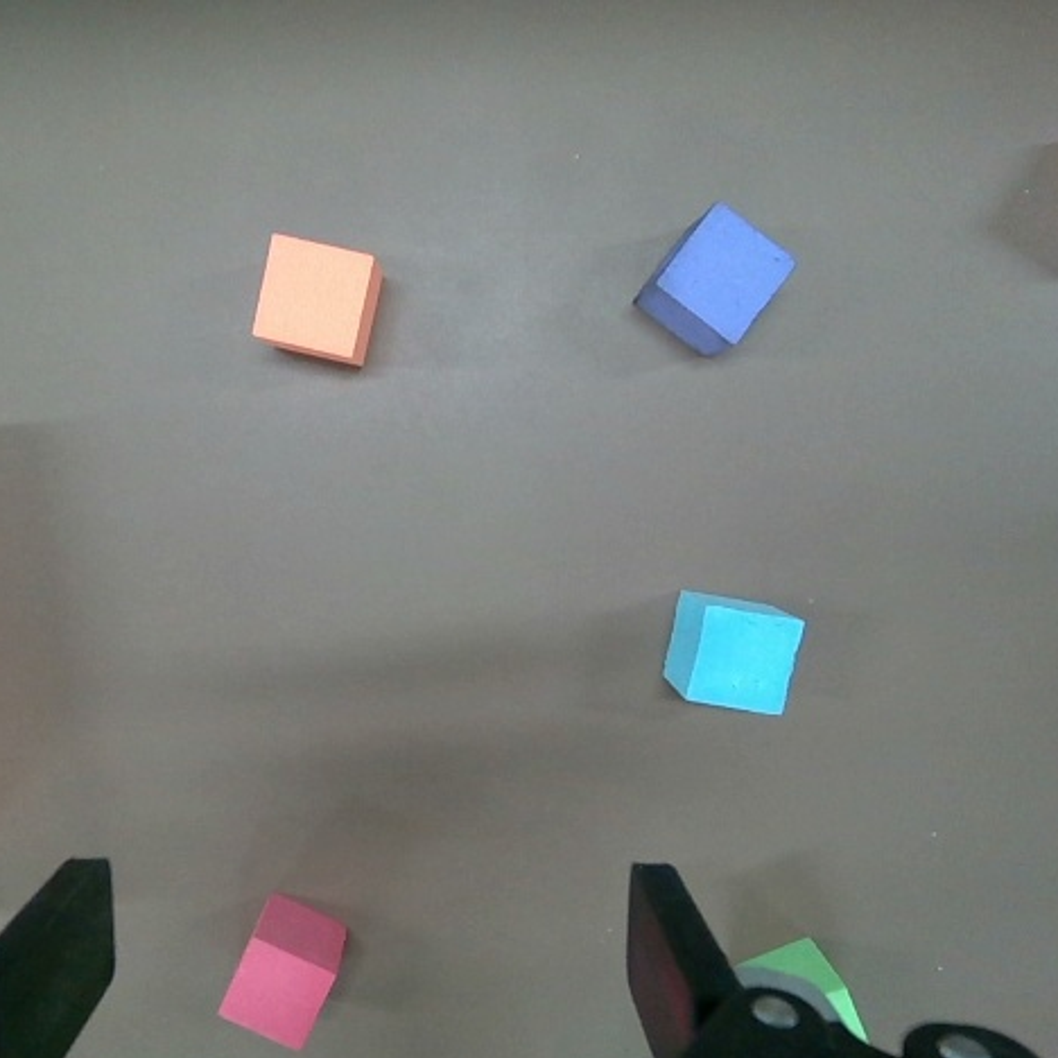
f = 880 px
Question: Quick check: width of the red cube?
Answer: 6.1 centimetres

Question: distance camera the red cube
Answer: 54.3 centimetres

